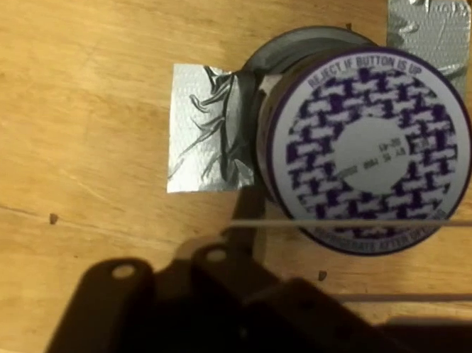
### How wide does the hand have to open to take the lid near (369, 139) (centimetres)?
approximately 6.1 centimetres

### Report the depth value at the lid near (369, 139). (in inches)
approximately 6.0 inches

